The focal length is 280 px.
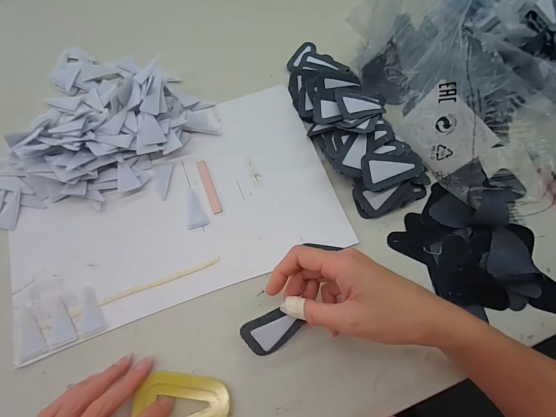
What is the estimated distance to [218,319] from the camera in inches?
11.74

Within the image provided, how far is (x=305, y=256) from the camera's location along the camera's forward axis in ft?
0.798

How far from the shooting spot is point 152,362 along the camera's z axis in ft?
0.896

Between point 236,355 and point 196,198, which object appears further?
point 196,198

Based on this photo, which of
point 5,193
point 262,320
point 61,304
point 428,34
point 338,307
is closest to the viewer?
point 338,307

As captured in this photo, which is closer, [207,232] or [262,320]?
[262,320]

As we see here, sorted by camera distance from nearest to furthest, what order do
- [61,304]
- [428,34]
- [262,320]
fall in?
[262,320] < [61,304] < [428,34]

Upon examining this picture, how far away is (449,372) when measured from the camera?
0.914 ft

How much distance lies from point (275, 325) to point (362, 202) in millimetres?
171

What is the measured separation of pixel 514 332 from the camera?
0.300m

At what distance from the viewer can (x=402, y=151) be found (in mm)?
320

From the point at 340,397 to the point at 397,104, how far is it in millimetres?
332

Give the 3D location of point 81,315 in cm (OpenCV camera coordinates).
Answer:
(-20.0, 10.9, 28.7)

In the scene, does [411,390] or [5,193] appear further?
[5,193]

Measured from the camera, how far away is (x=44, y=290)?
0.966 feet

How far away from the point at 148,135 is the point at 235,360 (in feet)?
0.898

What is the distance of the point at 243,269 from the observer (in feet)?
1.024

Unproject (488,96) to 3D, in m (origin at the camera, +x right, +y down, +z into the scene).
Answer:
(0.237, -0.126, 0.316)

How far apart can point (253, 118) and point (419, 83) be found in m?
0.210

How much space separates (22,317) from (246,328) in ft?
0.752

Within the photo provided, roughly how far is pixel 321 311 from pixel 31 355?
28.4 cm

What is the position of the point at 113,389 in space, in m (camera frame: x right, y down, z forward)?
(-0.141, 0.156, 0.243)

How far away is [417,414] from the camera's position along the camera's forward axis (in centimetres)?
44.8
